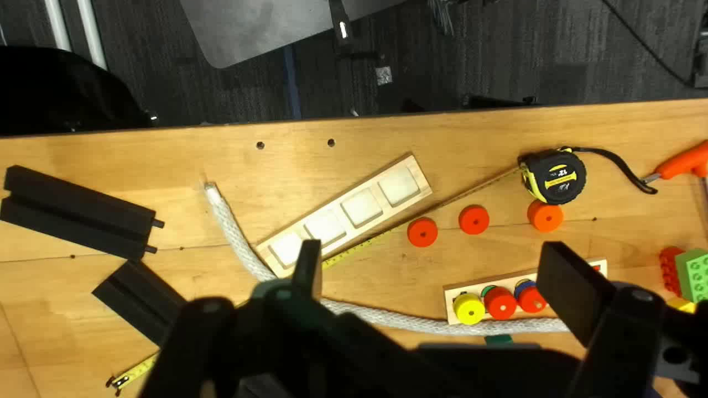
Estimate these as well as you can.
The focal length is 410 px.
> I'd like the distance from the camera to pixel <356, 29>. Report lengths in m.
1.255
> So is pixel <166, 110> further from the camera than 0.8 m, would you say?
yes
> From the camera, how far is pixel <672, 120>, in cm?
47.4
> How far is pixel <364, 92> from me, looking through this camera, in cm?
131.8
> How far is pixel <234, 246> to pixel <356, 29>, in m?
0.985
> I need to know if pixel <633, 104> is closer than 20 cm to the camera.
no
